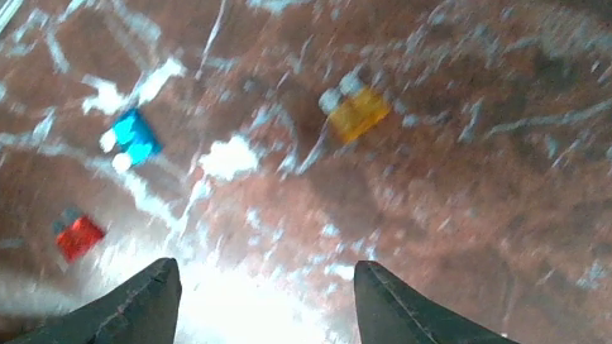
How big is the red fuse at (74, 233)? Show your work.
Real span ≈ 1.8 cm
Opposite edges: (61, 218), (88, 249)
Span in pixels = √((88 − 61)² + (249 − 218)²) = 41 px
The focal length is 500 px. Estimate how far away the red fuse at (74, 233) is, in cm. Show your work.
Depth = focal length × real span / span in pixels = 500 × 1.8 / 41 = 22.0 cm
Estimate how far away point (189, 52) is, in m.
0.176
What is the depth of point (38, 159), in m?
0.198
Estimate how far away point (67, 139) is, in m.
0.193
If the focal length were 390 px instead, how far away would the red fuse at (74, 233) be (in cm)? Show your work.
Depth = focal length × real span / span in pixels = 390 × 1.8 / 41 = 17.1 cm
